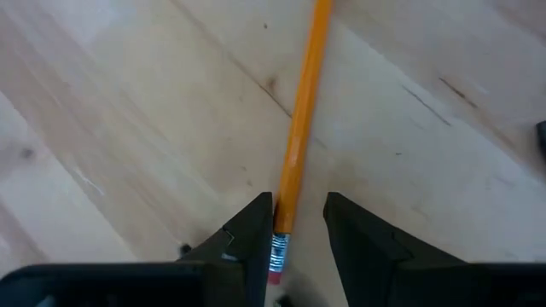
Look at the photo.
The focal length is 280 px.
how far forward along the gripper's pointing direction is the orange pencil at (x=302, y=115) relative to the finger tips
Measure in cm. 0.8
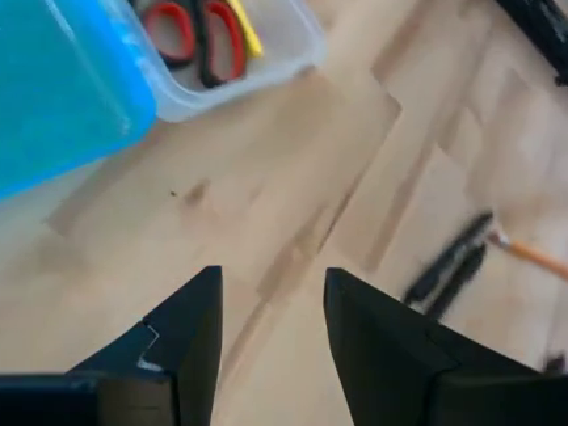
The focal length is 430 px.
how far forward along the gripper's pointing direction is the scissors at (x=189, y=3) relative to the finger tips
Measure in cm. 19.2
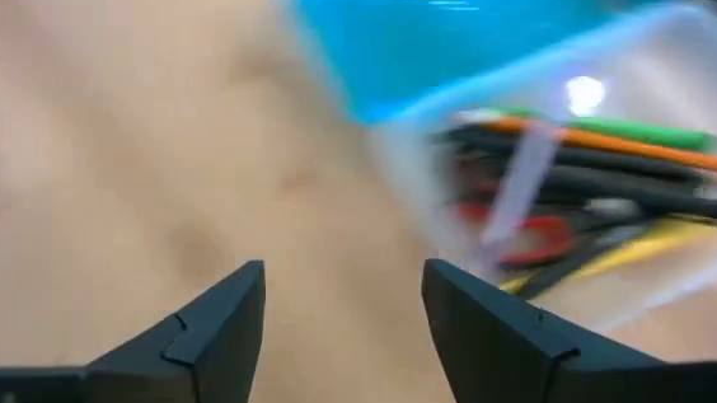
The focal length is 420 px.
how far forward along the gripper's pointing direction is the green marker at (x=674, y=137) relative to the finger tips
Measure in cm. 13.7
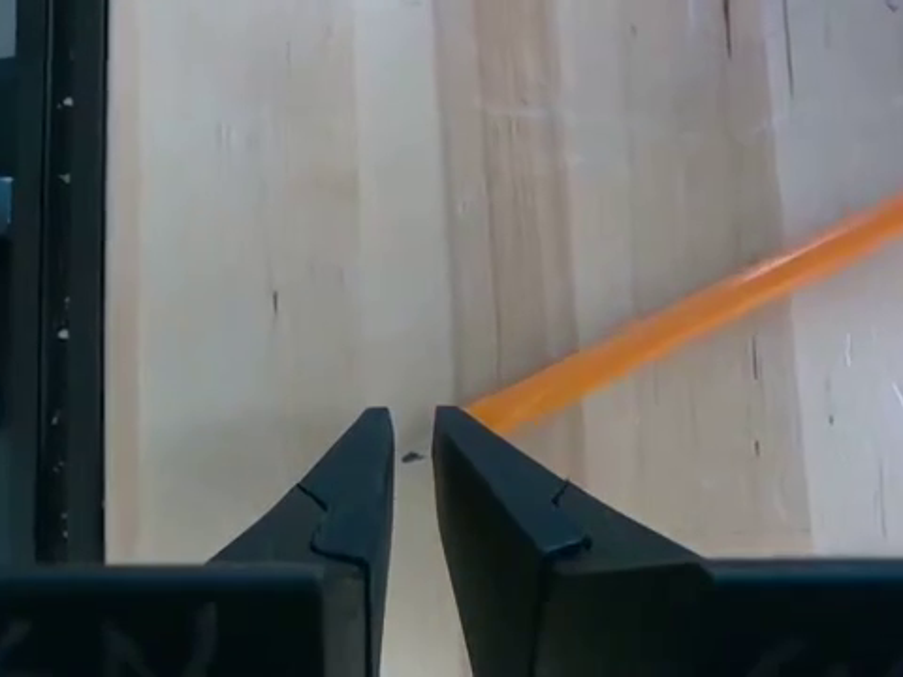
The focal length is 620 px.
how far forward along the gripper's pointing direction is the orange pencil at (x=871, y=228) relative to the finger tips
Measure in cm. 2.9
